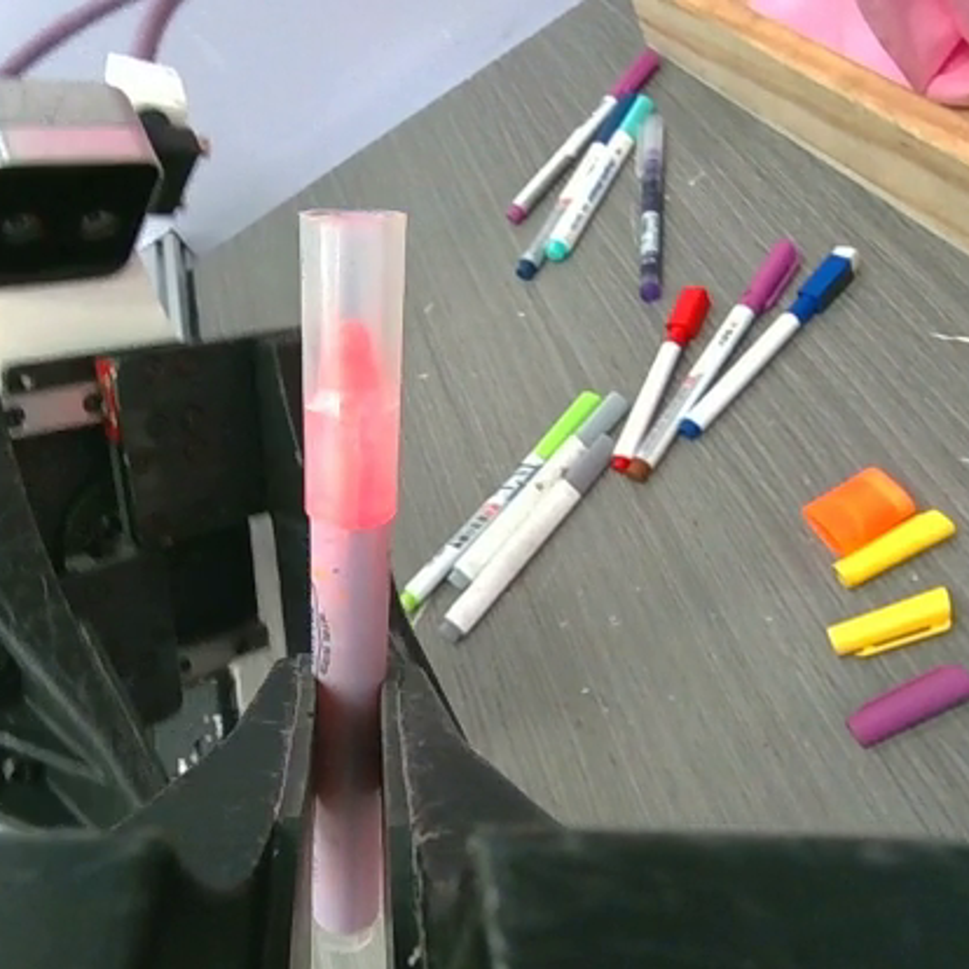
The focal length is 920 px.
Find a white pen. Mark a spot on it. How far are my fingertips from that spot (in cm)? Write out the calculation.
Where the fingertips would meet: at (350, 682), depth ≈ 14.9 cm
White pen: at (827, 282), depth ≈ 41.0 cm
Ahead = object depth - fingertip depth = 41.0 - 14.9 = 26.1 cm
Right of the fingertips ≈ 21.1 cm
Down from the fingertips ≈ -14.9 cm
Distance = √(ahead² + right² + down²) = √(26.1² + 21.1² + (-14.9)²) = 36.7 cm
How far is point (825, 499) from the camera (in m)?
0.362
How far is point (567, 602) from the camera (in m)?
0.412
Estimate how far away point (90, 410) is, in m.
0.225
